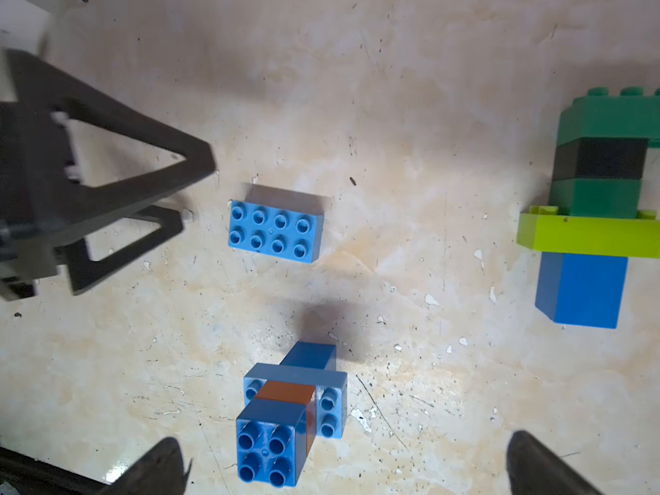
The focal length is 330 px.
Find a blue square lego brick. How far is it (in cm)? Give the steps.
Position in the image: (268, 230)
Endpoints: (230, 224), (320, 240)
Apparent size = √((320 − 230)² + (240 − 224)²) = 91 px
Physical size ≈ 6.7 cm
Depth = focal length × physical size / apparent size = 330 × 6.7 / 91 = 24.3 cm
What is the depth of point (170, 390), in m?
0.29
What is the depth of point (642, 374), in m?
0.21
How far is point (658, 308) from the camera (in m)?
0.21
